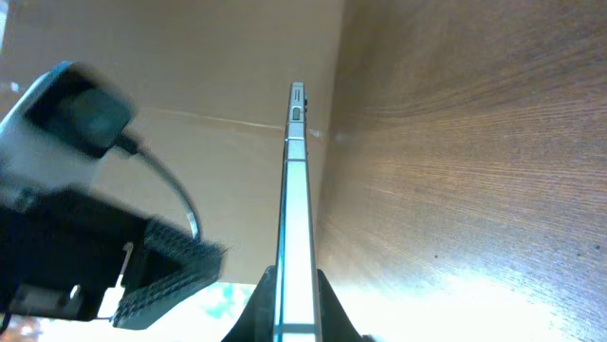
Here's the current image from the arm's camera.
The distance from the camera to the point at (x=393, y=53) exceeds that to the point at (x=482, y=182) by 208mm.
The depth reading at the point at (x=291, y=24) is 783mm.
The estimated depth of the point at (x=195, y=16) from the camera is 747mm.
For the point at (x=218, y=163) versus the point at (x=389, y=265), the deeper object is the point at (x=218, y=163).
